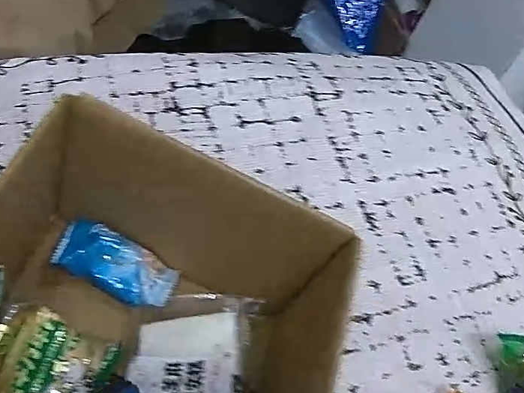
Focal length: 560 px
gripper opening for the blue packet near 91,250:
28 mm
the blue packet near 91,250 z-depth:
253 mm
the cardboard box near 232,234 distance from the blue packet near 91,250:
71 mm
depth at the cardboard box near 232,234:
260 mm
